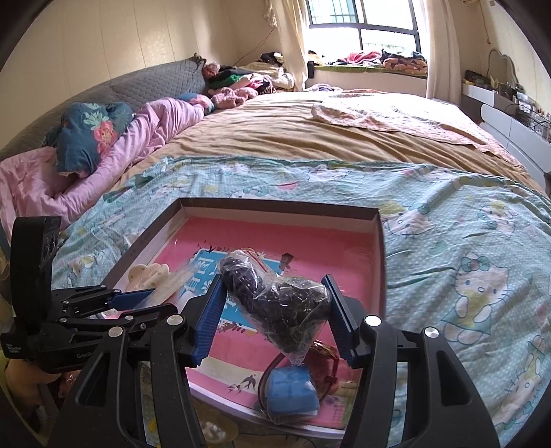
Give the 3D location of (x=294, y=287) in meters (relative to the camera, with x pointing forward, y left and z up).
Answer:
(0.109, -0.011, -0.032)

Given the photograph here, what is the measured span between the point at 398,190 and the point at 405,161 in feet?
0.463

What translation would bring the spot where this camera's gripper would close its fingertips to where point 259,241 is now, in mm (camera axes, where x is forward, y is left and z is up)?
(136, 19, 18)

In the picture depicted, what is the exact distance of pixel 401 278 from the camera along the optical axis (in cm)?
18.5

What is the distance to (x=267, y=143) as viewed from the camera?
0.555 m

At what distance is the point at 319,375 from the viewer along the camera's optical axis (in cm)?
12.4

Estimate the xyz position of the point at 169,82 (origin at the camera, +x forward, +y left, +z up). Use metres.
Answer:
(1.365, 0.908, 1.262)

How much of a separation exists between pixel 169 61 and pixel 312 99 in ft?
5.391

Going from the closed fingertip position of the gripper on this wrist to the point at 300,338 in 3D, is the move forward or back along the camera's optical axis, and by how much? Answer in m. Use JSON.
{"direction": "back", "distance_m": 0.029}

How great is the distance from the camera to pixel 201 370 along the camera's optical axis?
15.0cm

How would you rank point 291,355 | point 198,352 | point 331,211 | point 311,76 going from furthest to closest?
1. point 311,76
2. point 331,211
3. point 291,355
4. point 198,352

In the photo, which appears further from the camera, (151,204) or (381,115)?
(381,115)

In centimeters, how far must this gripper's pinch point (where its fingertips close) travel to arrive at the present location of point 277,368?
7.0

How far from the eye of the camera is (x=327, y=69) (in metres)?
2.045

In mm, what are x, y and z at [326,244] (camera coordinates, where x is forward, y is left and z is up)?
(243, -63, -20)

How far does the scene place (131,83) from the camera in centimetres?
108.7

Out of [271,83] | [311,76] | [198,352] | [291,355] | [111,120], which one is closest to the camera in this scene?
[198,352]

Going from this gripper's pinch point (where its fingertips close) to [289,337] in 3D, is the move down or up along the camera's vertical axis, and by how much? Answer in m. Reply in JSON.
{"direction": "down", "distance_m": 0.022}

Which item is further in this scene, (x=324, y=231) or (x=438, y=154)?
(x=438, y=154)

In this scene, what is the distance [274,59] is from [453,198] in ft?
8.703

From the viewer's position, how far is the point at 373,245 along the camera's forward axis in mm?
222

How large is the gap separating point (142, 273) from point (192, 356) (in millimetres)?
200

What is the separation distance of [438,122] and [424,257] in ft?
2.250

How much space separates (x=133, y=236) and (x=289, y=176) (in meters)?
0.310

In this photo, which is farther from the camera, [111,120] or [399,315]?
[111,120]

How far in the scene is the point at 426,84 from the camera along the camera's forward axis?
1.530 m

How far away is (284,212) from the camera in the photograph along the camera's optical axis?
27.0 cm
